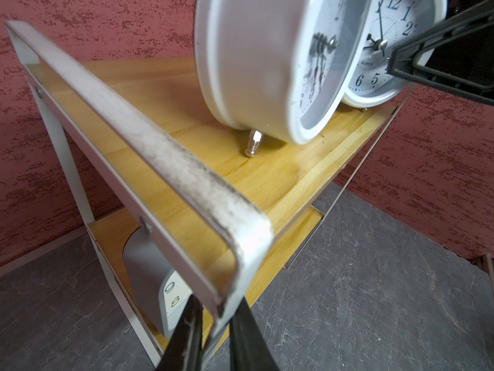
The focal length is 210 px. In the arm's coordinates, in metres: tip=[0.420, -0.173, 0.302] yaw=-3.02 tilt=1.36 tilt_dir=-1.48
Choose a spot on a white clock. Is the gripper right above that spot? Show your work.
White clock: at (279, 50)
Where the gripper would land: (216, 301)
Error right in the image ≈ 0.007 m
Error up in the image ≈ 0.034 m
Image right, in the arm's axes = (cos(yaw), sin(yaw)) = (cos(-3.02), sin(-3.02)) = (-0.993, -0.121)
Image up, in the arm's axes = (-sin(yaw), cos(yaw)) = (0.121, -0.993)
Move = error right × image right + error up × image up = 0.007 × (-0.993, -0.121) + 0.034 × (0.121, -0.993) = (-0.003, -0.035) m
New position = tip + move = (0.420, -0.173) + (-0.003, -0.035) = (0.417, -0.208) m
Distance to move = √((-0.003)² + (-0.035)²) = 0.035 m
Lined up (within 0.02 m)? 0.035 ≥ 0.02, so no
